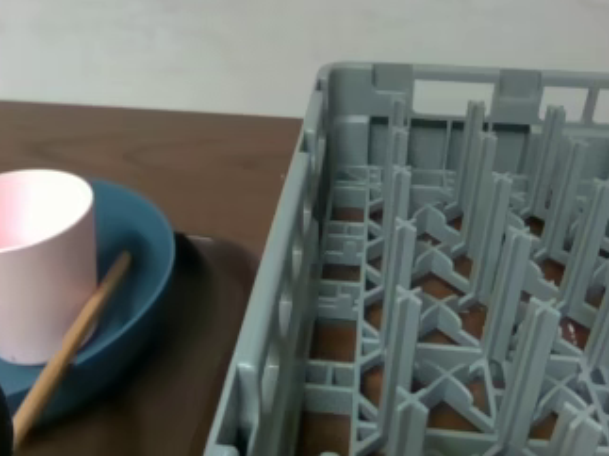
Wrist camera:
From the hand's current position, the cup at (12, 225) is to the left.
Looking through the camera, the cup at (12, 225) is about 32.3 cm away.
